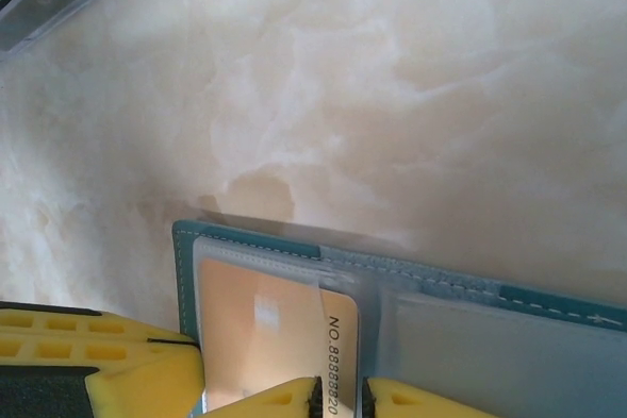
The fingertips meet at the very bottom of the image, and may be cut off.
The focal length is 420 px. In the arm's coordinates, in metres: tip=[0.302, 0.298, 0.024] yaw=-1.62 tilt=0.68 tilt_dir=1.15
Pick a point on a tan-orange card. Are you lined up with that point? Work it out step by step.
Tan-orange card: pixel (273, 330)
Going straight down, the gripper lands at: (352, 390)
Gap right in the image ~ -0.024 m
Gap up in the image ~ 0.009 m
Image right, in the arm's axes = (cos(yaw), sin(yaw)) = (cos(-1.62), sin(-1.62)) = (-0.049, -0.999)
Image up, in the arm's axes = (-sin(yaw), cos(yaw)) = (0.999, -0.049)
Move = gap right * image right + gap up * image up = -0.024 * (-0.049, -0.999) + 0.009 * (0.999, -0.049) = (0.010, 0.024) m
Goal = tip + move = (0.302, 0.298) + (0.010, 0.024) = (0.312, 0.322) m
Distance to move = sqrt(0.010**2 + 0.024**2) = 0.026 m
Lined up (within 0.02 m)? 0.026 >= 0.02, so no
